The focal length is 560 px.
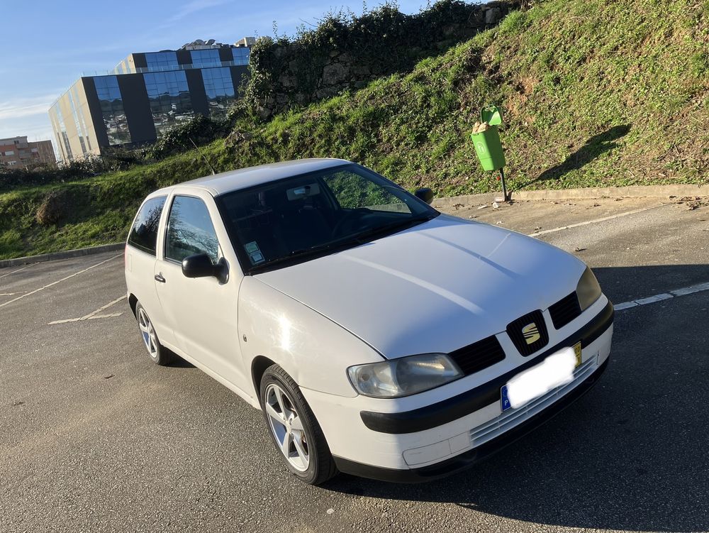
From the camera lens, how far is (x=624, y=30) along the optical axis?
39.4ft

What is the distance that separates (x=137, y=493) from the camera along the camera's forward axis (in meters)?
3.29

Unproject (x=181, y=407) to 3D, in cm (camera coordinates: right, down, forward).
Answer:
(-135, 109, 438)

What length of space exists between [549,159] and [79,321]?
8.92 metres

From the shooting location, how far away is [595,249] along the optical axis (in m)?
6.59

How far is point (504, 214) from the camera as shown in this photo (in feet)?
31.6

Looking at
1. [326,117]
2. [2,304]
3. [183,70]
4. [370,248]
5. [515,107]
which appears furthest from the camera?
[183,70]

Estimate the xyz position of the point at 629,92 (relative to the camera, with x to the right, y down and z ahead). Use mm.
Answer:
(5340, -3367, 10914)

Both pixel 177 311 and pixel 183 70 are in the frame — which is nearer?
pixel 177 311

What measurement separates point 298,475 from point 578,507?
140cm

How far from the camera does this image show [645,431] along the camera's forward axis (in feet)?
9.79

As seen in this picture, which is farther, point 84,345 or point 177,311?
point 84,345

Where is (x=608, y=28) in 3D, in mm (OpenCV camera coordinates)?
(5629, -5276, 12469)

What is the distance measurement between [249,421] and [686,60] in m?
10.4

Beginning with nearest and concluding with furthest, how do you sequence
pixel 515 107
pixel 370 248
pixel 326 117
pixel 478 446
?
1. pixel 478 446
2. pixel 370 248
3. pixel 515 107
4. pixel 326 117

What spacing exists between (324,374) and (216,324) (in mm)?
1210

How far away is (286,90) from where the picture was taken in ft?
61.4

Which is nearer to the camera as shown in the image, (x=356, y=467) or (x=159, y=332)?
(x=356, y=467)

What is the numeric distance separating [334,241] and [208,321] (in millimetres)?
983

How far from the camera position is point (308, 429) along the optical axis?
277 cm

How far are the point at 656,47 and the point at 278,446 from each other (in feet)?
37.5

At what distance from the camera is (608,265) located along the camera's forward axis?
19.5 feet

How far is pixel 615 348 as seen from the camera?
13.2ft
